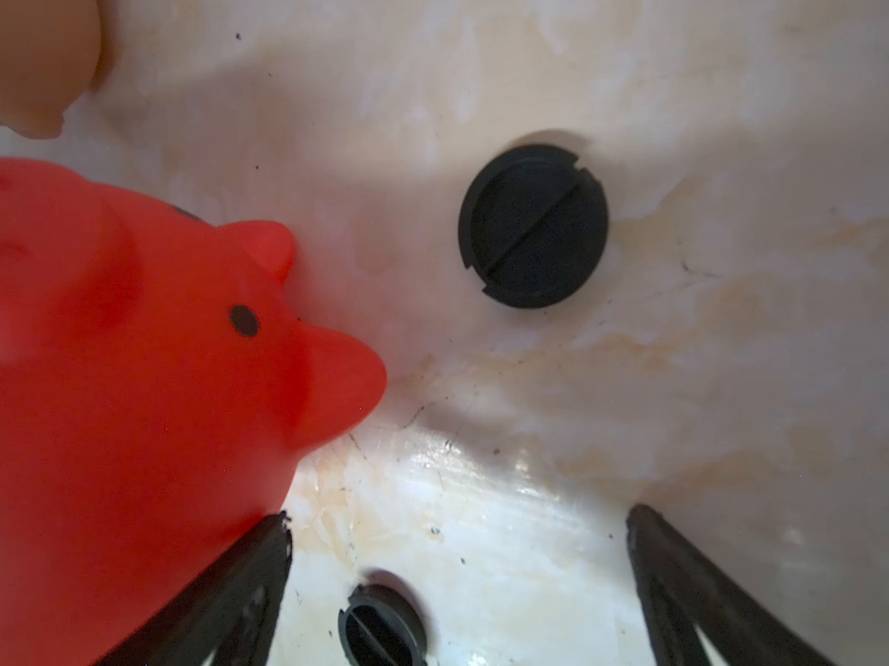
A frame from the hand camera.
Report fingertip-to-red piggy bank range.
7.5 centimeters
